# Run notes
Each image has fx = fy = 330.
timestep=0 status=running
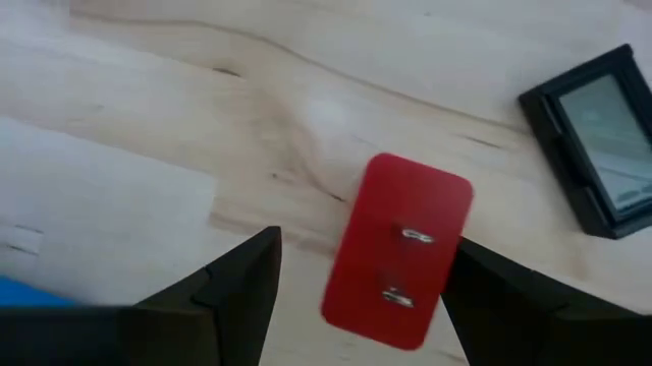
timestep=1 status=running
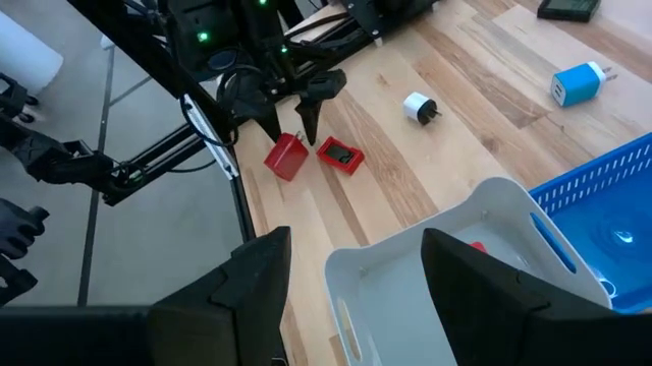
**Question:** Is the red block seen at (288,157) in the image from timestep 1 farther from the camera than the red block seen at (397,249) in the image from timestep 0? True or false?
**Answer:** true

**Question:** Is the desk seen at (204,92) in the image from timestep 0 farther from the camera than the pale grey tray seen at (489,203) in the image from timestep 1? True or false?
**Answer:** false

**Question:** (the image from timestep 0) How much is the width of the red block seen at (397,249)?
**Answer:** approximately 2.8 cm

